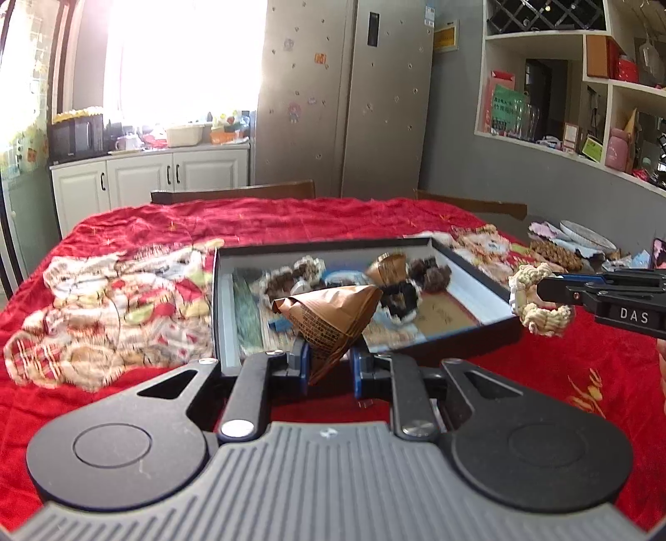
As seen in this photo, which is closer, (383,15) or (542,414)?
(542,414)

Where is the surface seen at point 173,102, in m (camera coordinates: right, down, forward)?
(-1.123, -1.163, 1.809)

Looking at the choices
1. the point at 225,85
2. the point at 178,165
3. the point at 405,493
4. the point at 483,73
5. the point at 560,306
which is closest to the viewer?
the point at 405,493

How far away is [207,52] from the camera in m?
1.709

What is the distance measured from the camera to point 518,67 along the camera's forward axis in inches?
45.37

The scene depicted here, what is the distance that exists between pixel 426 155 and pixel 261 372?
6.035 ft

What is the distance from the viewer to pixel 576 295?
0.172 metres

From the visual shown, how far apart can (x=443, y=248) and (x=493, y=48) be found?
1.382m

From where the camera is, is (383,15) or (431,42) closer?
(383,15)

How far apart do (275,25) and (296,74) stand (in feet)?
0.927

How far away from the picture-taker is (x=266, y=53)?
1.173m

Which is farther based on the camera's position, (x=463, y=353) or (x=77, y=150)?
(x=77, y=150)

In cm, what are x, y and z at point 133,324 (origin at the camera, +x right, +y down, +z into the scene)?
(-20.9, 6.4, 28.0)

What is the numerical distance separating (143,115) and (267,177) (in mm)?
1265

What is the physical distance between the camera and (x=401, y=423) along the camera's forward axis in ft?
0.204

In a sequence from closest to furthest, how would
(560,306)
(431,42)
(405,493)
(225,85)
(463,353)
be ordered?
(405,493), (560,306), (463,353), (431,42), (225,85)

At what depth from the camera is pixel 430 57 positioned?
1.381 meters

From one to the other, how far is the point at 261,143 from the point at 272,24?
0.610 metres

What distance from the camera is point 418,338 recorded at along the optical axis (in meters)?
0.299

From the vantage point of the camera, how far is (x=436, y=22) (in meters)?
1.355

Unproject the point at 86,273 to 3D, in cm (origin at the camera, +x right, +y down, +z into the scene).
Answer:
(-35.3, 1.3, 34.9)

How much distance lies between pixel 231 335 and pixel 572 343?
1.330ft

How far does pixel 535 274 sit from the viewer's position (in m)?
0.210
